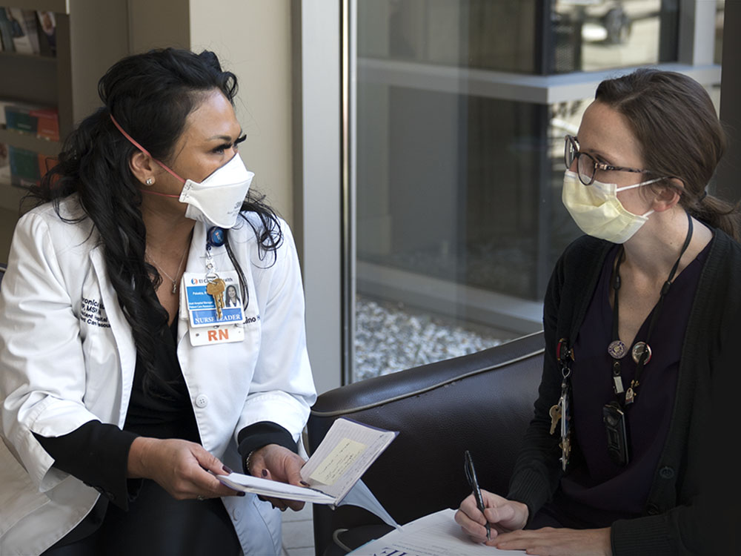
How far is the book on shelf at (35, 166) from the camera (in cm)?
362.1
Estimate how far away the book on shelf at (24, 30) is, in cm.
344.9
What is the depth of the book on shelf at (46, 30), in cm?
335.7
